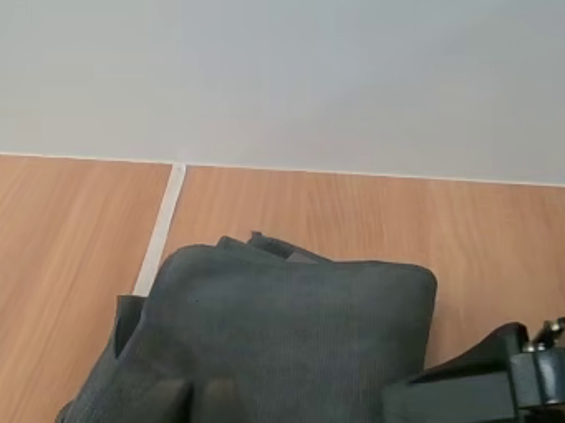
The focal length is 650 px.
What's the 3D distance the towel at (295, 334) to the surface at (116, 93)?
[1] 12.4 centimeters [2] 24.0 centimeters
[2]
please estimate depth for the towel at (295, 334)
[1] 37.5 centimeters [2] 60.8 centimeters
[1]
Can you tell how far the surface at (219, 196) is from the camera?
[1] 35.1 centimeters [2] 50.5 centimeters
[2]
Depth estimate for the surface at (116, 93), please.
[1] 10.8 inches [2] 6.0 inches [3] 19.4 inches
[3]
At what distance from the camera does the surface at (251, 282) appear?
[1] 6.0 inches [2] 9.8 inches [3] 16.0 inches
[3]
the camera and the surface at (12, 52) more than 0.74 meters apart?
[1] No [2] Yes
[1]
